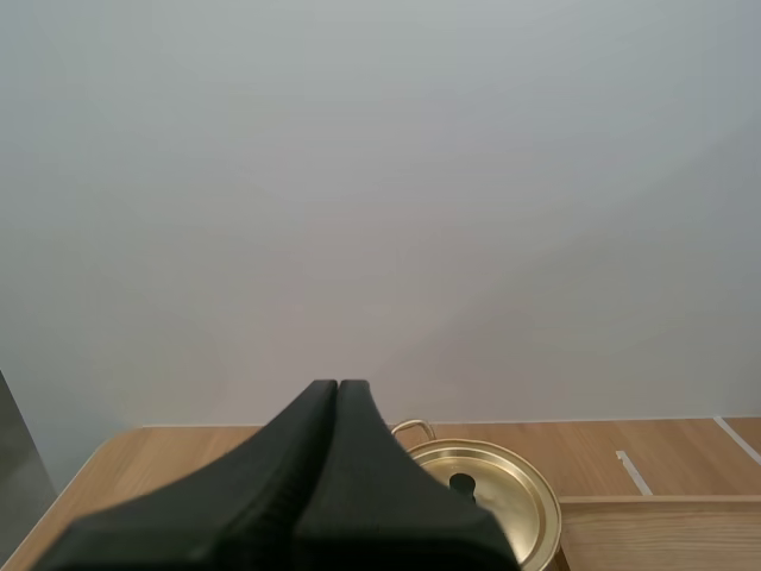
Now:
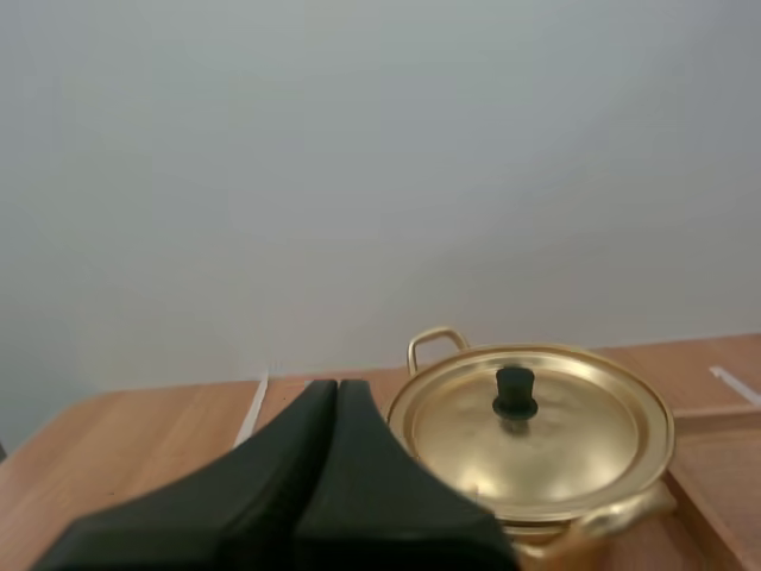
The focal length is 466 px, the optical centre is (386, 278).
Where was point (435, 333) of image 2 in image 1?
[411, 424]
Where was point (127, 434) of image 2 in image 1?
[162, 473]
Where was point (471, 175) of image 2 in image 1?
[449, 293]
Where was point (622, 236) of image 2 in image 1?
[562, 344]
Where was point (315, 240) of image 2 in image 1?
[322, 330]
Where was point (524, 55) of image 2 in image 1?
[499, 212]
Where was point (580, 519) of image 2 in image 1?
out of view
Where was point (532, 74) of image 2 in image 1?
[503, 226]
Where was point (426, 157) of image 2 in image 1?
[415, 277]
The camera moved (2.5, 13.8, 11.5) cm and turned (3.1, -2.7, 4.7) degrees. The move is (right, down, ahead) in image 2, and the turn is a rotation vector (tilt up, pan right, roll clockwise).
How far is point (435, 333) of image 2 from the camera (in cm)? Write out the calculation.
In image 1: (411, 424)
Lens distortion: small
With the camera's turn undone = (411, 424) rotated by (-3.1, 2.7, -4.7) degrees = (447, 449)
Shift in y = 449 - 333 = 116 px
Pixels from centre = 449 - 278 = 171 px
Depth = (focal length × move down - pixels from centre × move ahead) / shift = (466 × 13.8 - 171 × 11.5) / 116 = (6430.8 - 1966.5) / 116 = 4464.3 / 116 = 38.5 cm
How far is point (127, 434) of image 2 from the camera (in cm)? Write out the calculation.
In image 1: (162, 473)
Lens distortion: small
With the camera's turn undone = (162, 473) rotated by (-3.1, 2.7, -4.7) degrees = (201, 516)
Shift in y = 516 - 434 = 82 px
Pixels from centre = 516 - 278 = 238 px
Depth = (focal length × move down - pixels from centre × move ahead) / shift = (466 × 13.8 - 238 × 11.5) / 82 = (6430.8 - 2737) / 82 = 3693.8 / 82 = 45.0 cm
